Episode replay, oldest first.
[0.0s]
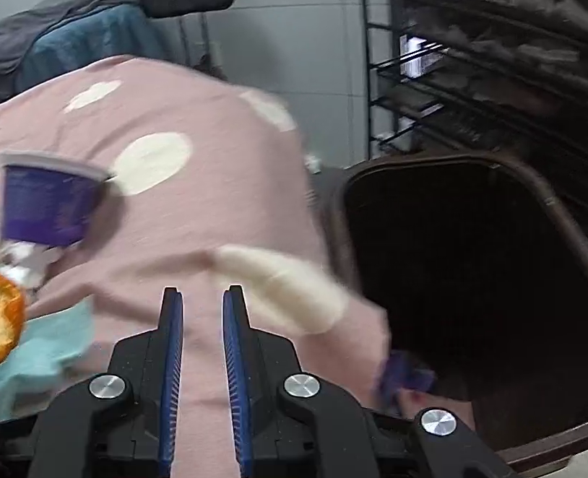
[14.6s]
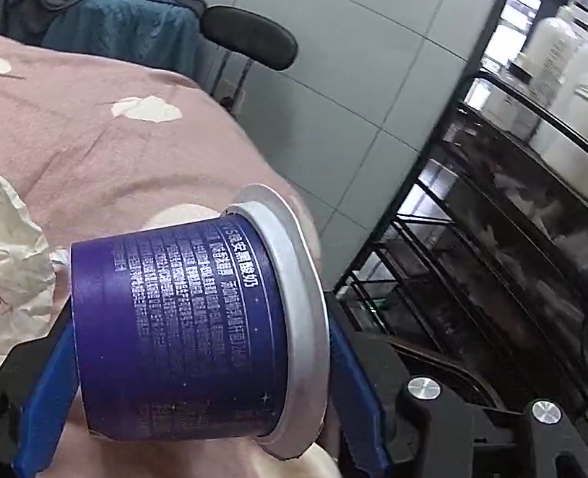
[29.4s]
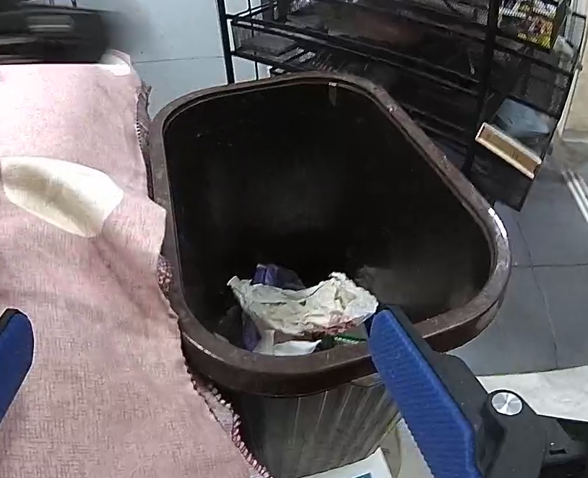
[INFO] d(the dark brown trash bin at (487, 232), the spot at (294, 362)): 0.150 metres.
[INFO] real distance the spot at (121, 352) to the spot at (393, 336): 0.120 metres.
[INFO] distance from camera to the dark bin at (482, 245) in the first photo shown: 0.454 metres.
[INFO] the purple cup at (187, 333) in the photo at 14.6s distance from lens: 0.101 metres.
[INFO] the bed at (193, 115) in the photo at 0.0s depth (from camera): 0.368 metres.
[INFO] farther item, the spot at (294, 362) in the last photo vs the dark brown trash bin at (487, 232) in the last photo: The dark brown trash bin at (487, 232) in the last photo.
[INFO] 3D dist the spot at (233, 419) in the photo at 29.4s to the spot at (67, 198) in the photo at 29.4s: 0.136 metres.
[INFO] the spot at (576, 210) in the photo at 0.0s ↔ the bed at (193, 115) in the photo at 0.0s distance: 0.513 metres.
